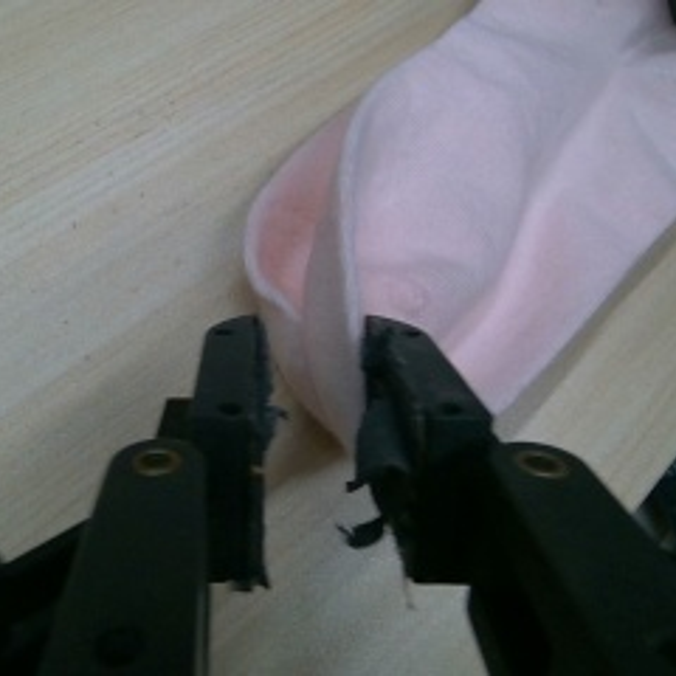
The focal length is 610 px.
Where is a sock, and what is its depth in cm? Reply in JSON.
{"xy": [468, 207], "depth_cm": 13.5}
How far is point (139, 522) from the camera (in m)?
0.062
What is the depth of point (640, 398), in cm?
15.4
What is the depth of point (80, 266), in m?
0.137
